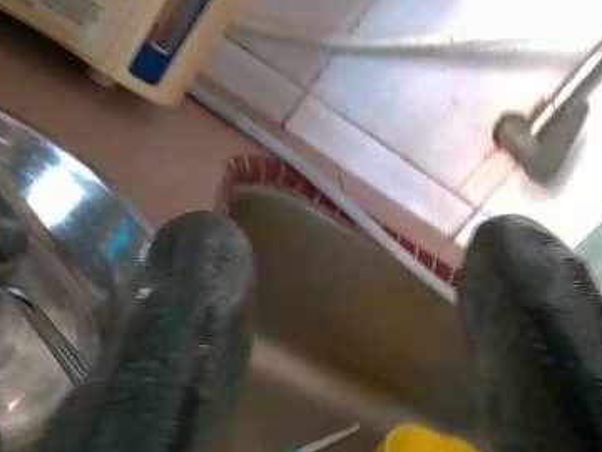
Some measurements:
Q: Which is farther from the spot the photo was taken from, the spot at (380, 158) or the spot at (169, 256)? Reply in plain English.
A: The spot at (380, 158), it's more distant.
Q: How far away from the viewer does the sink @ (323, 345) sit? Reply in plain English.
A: Estimated at 0.550 metres.
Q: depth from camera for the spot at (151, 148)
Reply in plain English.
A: 0.379 metres or so.
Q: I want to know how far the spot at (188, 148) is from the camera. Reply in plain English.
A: Depth: 0.408 metres.
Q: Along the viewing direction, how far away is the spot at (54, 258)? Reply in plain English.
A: 0.239 metres or so.
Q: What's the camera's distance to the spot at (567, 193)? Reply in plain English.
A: 0.610 metres or so.
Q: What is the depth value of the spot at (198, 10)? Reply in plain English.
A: Estimated at 0.348 metres.
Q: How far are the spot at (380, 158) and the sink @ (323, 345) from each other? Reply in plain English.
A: Approximately 0.166 metres.
